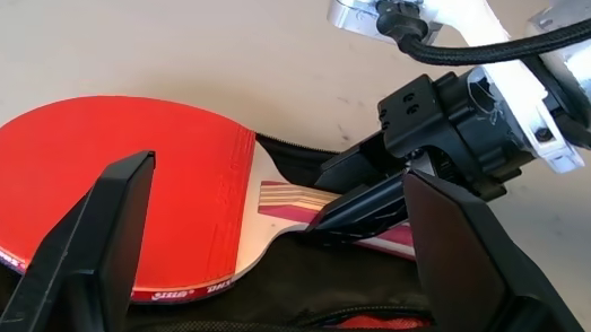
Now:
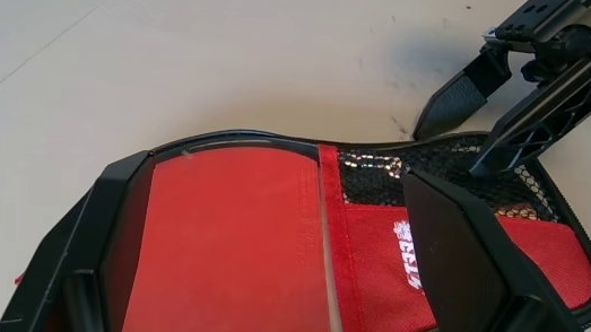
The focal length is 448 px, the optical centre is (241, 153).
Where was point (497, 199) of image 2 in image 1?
hidden
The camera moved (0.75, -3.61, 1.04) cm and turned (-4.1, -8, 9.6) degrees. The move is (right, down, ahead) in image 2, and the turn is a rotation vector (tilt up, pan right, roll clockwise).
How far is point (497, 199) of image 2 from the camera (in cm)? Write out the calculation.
Match in image 1: hidden, so can't triangulate
Depth ≈ 25.6 cm
